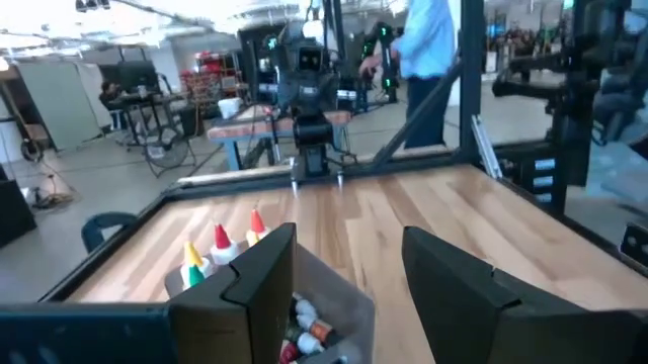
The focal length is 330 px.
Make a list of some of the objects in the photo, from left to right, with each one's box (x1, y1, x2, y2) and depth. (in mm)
- wooden workbench: [70, 167, 648, 364], 535 mm
- black chair: [81, 212, 137, 253], 630 mm
- black monitor: [117, 61, 160, 93], 4311 mm
- gray plastic bin: [165, 244, 375, 364], 311 mm
- wooden workbench: [208, 105, 351, 171], 1890 mm
- small paint bottle: [210, 224, 241, 265], 338 mm
- small paint bottle: [296, 333, 324, 355], 312 mm
- small paint bottle: [297, 314, 342, 348], 318 mm

